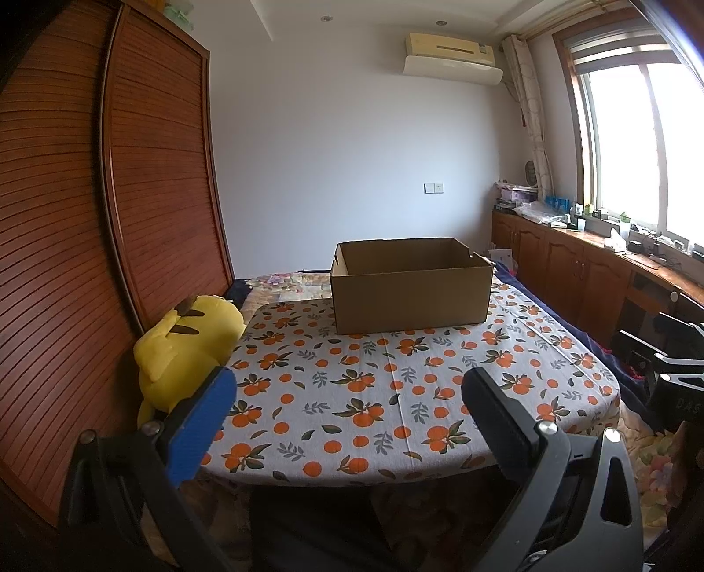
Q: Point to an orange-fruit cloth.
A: <396, 396>
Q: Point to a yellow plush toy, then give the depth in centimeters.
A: <185, 347>, 58.9 centimeters
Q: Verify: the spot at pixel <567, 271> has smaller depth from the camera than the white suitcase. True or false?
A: No white suitcase in view, so I can't say.
